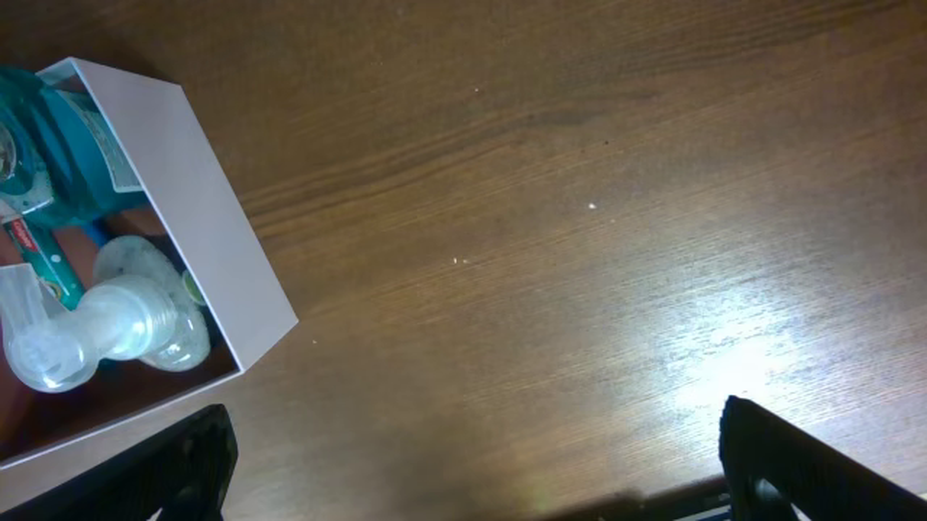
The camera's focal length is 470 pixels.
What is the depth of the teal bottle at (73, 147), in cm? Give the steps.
True size ~ 6.8 cm
Endpoints: (73, 93), (73, 225)
Size in pixels = 225 - 93 = 132 px
Distance from the camera = focal length * true size / size in pixels = 470 * 6.8 / 132 = 24.2 cm
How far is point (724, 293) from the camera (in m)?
0.354
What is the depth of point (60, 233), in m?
0.254
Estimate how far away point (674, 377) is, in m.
0.368
